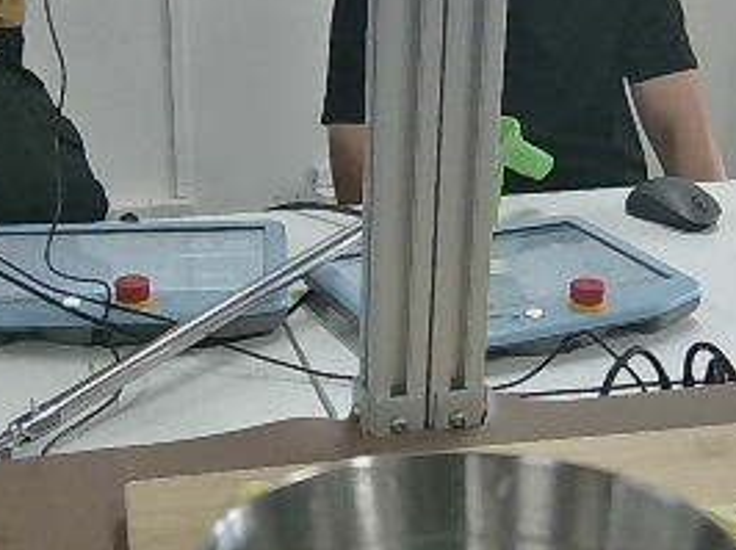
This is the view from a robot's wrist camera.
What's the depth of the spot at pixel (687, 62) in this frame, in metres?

About 1.692 metres.

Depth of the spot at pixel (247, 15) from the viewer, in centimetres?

About 252.6 centimetres.

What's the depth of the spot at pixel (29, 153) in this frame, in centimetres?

About 143.3 centimetres.

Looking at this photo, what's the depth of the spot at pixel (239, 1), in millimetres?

About 2512 millimetres.

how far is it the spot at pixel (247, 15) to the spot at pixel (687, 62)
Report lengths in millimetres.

About 1084 millimetres.

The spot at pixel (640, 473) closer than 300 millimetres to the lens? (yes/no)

No.

